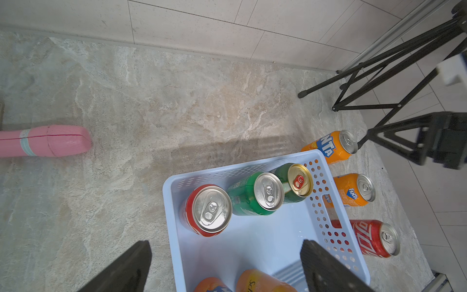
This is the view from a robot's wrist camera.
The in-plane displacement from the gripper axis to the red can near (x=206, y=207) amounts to 2.5 centimeters left and 6.0 centimeters down.
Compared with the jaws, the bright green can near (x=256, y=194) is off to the right.
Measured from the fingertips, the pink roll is 28.6 centimeters away.
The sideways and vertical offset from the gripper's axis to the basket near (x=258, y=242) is 6.4 centimeters right and 20.8 centimeters down.
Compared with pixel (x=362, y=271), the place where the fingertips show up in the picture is higher.
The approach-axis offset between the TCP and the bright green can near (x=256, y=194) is 12.2 centimeters.
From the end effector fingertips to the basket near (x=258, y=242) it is 26.6 centimeters.
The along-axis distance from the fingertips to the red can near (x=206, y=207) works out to 9.1 centimeters.
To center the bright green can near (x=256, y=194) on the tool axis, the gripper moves 4.3 centimeters right and 6.7 centimeters down.
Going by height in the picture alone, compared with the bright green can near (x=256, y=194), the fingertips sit lower.
